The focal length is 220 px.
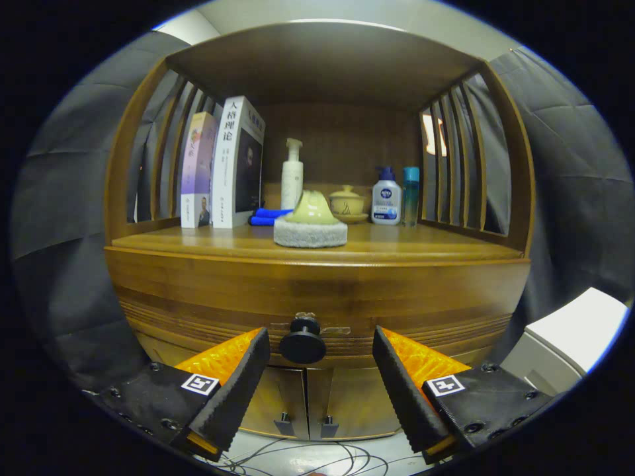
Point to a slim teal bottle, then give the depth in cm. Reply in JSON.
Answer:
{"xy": [411, 195], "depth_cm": 40.8}

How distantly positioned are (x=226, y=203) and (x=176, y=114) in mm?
260

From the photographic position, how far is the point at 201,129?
28.8cm

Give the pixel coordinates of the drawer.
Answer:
[322, 318]

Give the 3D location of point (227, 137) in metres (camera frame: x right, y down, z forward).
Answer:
(-0.146, -0.186, 0.294)

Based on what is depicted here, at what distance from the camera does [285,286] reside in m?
0.178

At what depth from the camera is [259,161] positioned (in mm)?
439

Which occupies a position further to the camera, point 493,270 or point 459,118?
point 459,118

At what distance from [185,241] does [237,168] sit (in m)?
0.174

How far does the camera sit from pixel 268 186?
0.512 m

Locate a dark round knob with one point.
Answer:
(303, 344)

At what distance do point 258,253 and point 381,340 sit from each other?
130mm

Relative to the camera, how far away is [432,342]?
18.1cm

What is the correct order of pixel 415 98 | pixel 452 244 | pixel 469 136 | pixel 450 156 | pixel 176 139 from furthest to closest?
pixel 415 98
pixel 450 156
pixel 176 139
pixel 469 136
pixel 452 244

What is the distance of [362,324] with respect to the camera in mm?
183

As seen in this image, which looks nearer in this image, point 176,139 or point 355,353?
point 355,353

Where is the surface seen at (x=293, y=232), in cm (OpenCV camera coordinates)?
(-2.2, -0.6, 19.8)

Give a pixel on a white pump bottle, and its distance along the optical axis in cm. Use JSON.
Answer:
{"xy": [291, 172], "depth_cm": 41.0}

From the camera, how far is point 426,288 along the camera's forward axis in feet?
0.578

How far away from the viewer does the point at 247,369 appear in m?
0.091

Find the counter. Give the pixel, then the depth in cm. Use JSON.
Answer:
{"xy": [428, 250], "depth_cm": 20.1}

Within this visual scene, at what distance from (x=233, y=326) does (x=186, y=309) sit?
0.189 ft

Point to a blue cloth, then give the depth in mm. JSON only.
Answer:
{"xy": [268, 214], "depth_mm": 364}
